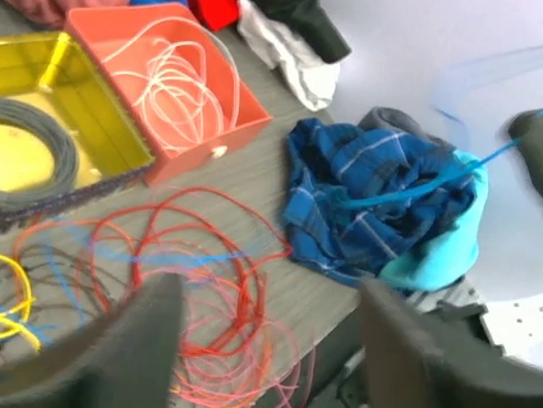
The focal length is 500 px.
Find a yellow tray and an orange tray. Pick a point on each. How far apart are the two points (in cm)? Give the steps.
Yellow tray: pixel (42, 69), depth ~ 52.7 cm
Orange tray: pixel (170, 72), depth ~ 65.4 cm
Offset across the image ~ 11.3 cm
Depth offset = 65.4 - 52.7 = 12.7 cm
Straight-line distance = sqrt(offset across the image**2 + depth offset**2) = sqrt(11.3**2 + 12.7**2) = 17.0 cm
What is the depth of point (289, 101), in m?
0.81
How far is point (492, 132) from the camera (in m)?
0.77
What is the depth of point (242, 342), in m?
0.52
